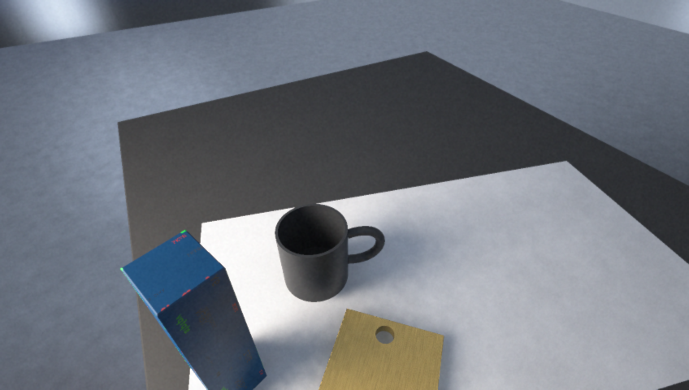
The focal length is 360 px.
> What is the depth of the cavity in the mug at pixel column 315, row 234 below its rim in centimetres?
6.6 cm
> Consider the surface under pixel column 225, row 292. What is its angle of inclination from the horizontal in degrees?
90°
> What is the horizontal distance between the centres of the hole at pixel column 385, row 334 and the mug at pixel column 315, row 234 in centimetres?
10.3 cm
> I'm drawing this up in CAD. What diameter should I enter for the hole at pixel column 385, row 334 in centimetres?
1.8 cm
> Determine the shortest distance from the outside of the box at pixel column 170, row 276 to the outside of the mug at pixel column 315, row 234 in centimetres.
7.0 cm
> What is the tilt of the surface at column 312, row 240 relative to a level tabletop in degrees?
90°
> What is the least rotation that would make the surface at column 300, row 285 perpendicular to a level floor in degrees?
0°
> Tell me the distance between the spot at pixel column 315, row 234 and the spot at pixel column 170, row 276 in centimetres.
20.8 cm
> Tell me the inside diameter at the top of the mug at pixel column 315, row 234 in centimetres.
6.6 cm
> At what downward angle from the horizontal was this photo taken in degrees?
42°
